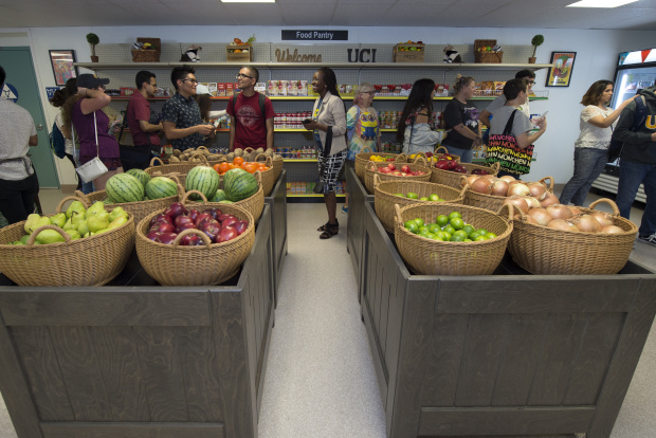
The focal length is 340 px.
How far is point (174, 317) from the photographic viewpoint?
4.11 ft

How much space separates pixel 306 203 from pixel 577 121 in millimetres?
5046

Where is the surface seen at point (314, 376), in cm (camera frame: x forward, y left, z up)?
(207, 8, -94)

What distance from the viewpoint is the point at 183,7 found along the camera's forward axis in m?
4.32

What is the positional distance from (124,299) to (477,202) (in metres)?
1.82

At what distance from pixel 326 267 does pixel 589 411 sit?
226cm

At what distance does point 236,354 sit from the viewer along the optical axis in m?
1.33

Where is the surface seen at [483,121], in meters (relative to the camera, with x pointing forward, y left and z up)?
(4.26, -1.97, 1.25)

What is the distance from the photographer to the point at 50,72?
5.54 m

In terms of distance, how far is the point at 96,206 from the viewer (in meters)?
1.49

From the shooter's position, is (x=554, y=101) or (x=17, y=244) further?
(x=554, y=101)

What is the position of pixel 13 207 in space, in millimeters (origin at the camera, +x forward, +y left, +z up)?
(2940, 2749, 100)

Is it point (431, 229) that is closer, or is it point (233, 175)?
point (431, 229)

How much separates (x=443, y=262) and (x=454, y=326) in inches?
10.6

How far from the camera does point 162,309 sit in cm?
124

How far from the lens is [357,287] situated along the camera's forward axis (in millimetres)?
3025

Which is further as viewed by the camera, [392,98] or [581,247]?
[392,98]

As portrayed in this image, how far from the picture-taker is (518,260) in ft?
5.30

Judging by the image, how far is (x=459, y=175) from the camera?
2414mm

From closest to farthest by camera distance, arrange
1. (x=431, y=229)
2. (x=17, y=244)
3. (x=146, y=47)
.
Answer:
1. (x=17, y=244)
2. (x=431, y=229)
3. (x=146, y=47)

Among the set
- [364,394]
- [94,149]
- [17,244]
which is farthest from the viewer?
[94,149]

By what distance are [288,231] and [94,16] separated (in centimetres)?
413

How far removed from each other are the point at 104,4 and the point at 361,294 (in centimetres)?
473
